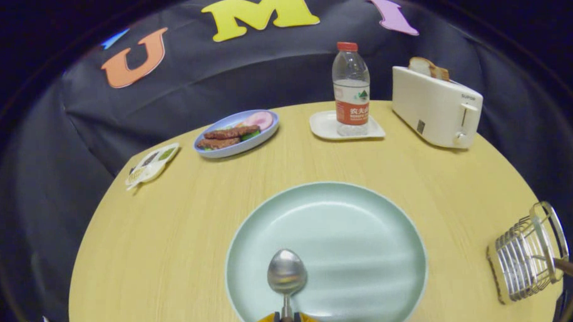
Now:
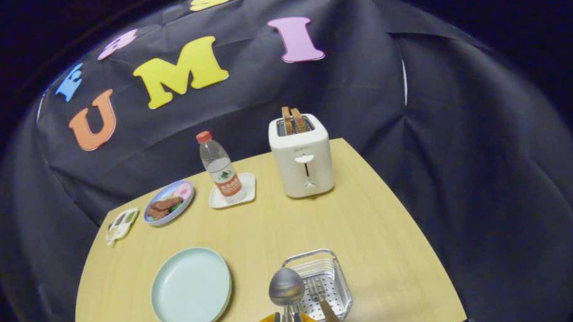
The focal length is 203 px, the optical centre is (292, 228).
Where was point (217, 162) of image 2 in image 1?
[359, 77]
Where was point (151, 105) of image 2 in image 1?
[216, 38]
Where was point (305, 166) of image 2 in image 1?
[464, 114]
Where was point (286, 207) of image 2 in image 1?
[429, 154]
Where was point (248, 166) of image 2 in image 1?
hidden
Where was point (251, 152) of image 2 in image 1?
hidden
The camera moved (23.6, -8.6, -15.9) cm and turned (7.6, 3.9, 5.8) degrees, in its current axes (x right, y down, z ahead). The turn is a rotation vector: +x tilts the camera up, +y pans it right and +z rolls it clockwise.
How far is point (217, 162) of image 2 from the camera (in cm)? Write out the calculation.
Same point in image 1: (359, 77)
Lens distortion: too large to triangulate
Depth ≈ 41.9 cm
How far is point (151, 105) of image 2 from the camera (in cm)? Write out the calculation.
Same point in image 1: (216, 38)
Lens distortion: too large to triangulate
Depth ≈ 50.2 cm
